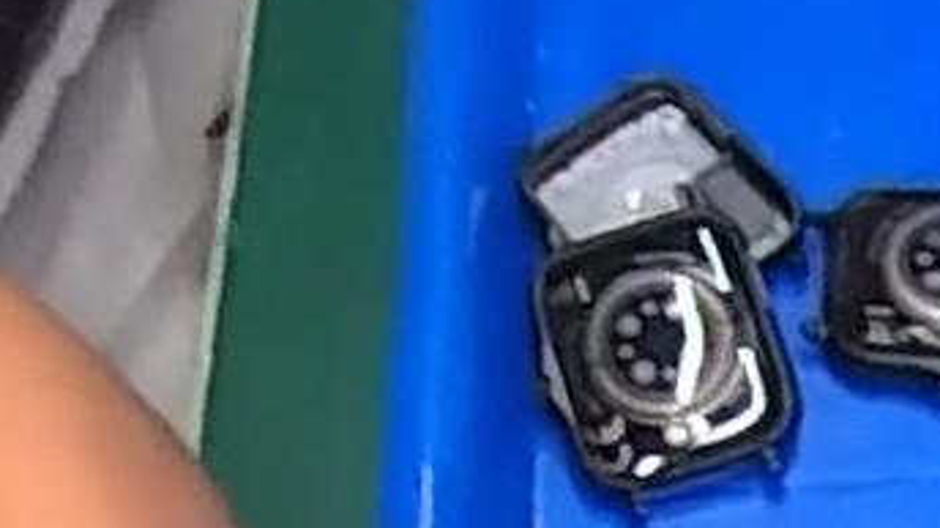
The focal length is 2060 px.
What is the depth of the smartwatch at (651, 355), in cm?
32.8
